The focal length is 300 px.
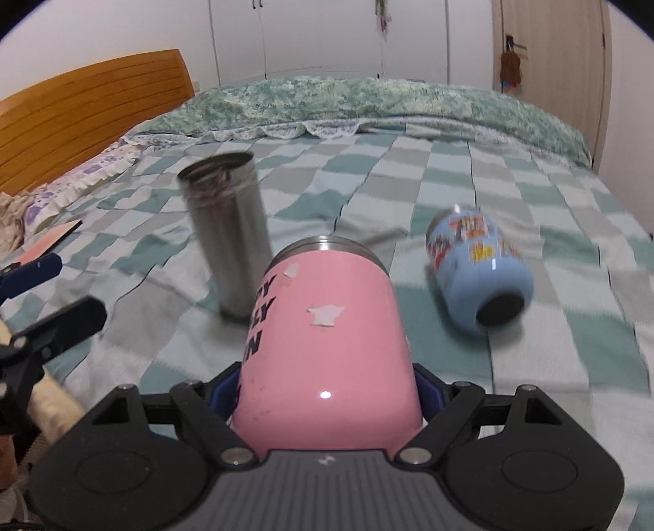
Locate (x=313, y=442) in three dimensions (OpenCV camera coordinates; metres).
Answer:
(-0.005, 0.046, 0.086)

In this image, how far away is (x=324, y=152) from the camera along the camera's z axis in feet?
2.17

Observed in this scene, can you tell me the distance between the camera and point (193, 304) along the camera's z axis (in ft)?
0.98

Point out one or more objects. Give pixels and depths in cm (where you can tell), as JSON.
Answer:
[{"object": "wooden headboard", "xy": [82, 119]}, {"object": "pink cup", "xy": [327, 347], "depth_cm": 10.2}, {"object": "blue cup", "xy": [478, 266], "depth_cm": 21.3}]

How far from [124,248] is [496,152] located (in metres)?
0.88

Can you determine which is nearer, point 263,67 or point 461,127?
point 461,127

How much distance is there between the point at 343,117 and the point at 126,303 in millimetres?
830

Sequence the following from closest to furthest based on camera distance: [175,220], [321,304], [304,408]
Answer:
[304,408] → [321,304] → [175,220]

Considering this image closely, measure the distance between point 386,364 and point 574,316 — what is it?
27.8 cm

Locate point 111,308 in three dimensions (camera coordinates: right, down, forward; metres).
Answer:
(-0.253, 0.017, 0.288)

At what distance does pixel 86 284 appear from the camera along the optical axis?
33.1cm

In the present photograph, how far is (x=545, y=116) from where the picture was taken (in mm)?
694

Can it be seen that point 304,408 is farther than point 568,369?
No

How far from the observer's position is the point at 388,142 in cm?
69.4

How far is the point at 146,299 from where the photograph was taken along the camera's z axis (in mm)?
300

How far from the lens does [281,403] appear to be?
9.1cm

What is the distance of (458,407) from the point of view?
76 millimetres

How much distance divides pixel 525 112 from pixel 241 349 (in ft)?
3.40
